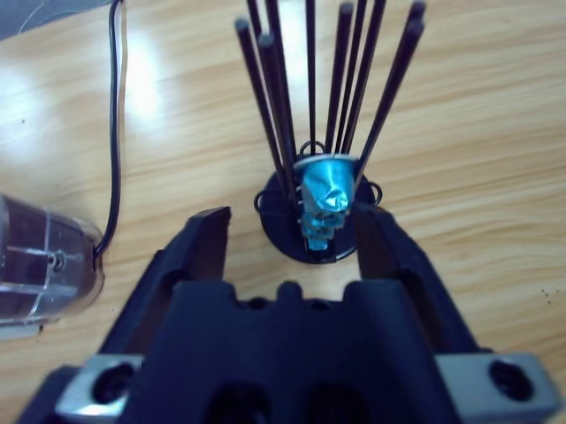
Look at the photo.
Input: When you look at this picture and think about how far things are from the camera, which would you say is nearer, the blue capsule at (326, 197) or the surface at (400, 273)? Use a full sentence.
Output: From the camera's viewpoint, the closer of the blue capsule at (326, 197) and the surface at (400, 273) is the surface at (400, 273).
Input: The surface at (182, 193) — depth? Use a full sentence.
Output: From where the picture was taken, the surface at (182, 193) is about 0.275m away.
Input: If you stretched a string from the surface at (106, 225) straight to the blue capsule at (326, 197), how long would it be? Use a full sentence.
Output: Going straight from the surface at (106, 225) to the blue capsule at (326, 197) covers 0.253m.
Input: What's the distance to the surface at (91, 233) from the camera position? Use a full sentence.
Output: The distance from the camera to the surface at (91, 233) comes out to 0.258m.
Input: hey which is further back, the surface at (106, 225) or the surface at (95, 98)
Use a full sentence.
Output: Of the surface at (106, 225) and the surface at (95, 98), the one with the larger depth is the surface at (95, 98).
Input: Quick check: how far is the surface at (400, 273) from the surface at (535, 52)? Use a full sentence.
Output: A string stretched from the surface at (400, 273) to the surface at (535, 52) would measure 0.386m.
